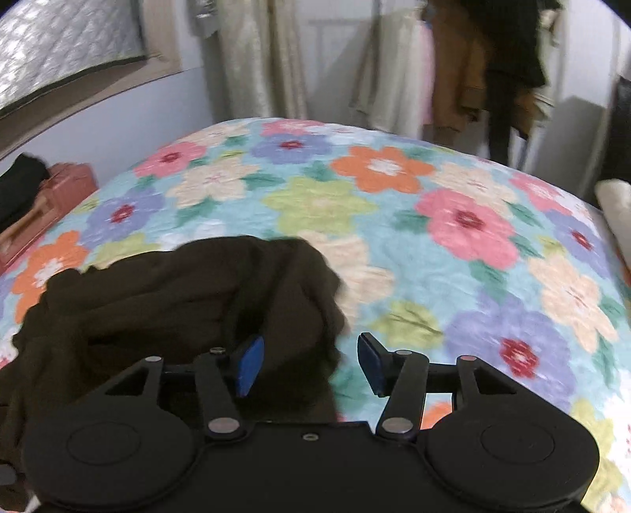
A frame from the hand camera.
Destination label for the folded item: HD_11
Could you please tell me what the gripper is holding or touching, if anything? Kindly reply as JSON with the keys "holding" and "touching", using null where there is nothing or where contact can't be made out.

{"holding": null, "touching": null}

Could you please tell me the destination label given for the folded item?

It is HD_11.

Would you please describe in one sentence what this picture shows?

A black two-fingered gripper is in front of a bed with a colourful floral cover and a crumpled dark brown cloth on it, with clothes hanging in the background.

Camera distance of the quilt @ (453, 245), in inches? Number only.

12.7

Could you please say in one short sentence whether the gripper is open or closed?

The gripper is open.

